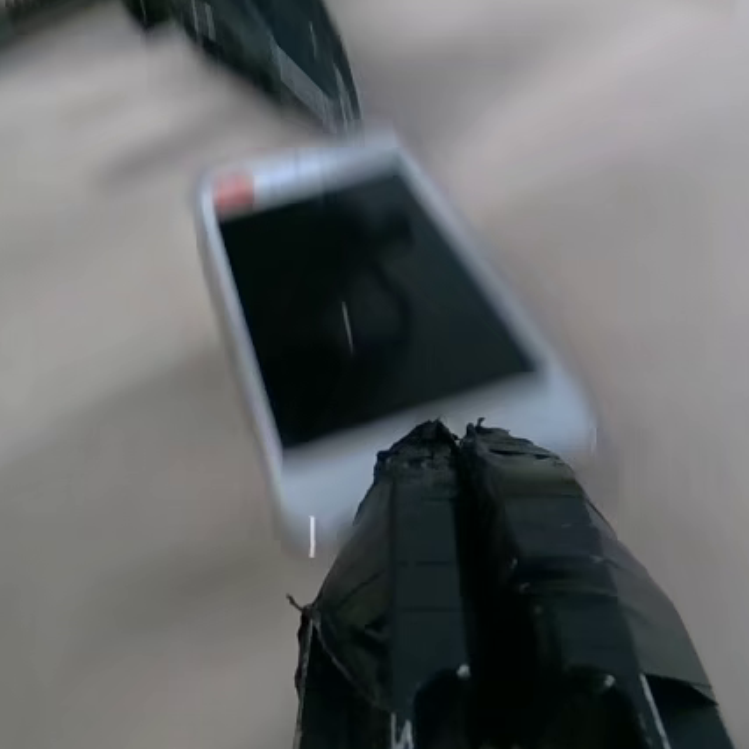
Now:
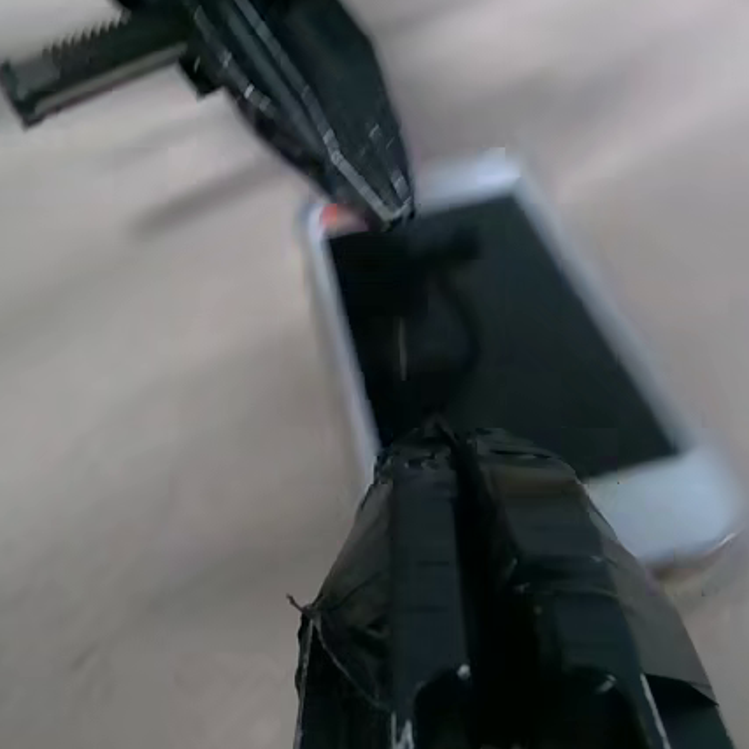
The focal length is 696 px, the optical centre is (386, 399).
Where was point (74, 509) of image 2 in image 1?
[12, 493]
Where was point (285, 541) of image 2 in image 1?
[212, 512]
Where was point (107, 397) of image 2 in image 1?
[44, 389]
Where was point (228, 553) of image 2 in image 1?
[159, 525]
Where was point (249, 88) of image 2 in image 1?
moved
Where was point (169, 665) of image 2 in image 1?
[103, 629]
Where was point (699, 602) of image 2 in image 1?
hidden
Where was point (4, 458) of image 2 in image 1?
out of view
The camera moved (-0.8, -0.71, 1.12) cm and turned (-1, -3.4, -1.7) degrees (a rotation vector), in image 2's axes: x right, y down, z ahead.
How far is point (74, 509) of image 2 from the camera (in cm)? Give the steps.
Same point in image 1: (12, 493)
Lens distortion: small
With the camera's turn undone = (12, 493) rotated by (1, 3.4, 1.7) degrees = (62, 468)
Parallax in y = 468 − 509 = -41 px
Pixels from centre = 468 − 399 = 69 px
Depth = (focal length × move down − pixels from centre × move ahead) ÷ parallax = (696 × (-0.71) − 69 × 1.12) ÷ (-41) = (-494.16 − 77.28) ÷ (-41) = -571.44 ÷ (-41) = 13.9 cm
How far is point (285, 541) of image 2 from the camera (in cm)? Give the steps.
Same point in image 1: (212, 512)
Lens distortion: small
With the camera's turn undone = (212, 512) rotated by (1, 3.4, 1.7) degrees = (253, 494)
Parallax in y = 494 − 541 = -47 px
Pixels from centre = 494 − 399 = 95 px
Depth = (focal length × move down − pixels from centre × move ahead) ÷ parallax = (696 × (-0.71) − 95 × 1.12) ÷ (-47) = (-494.16 − 106.4) ÷ (-47) = -600.56 ÷ (-47) = 12.8 cm
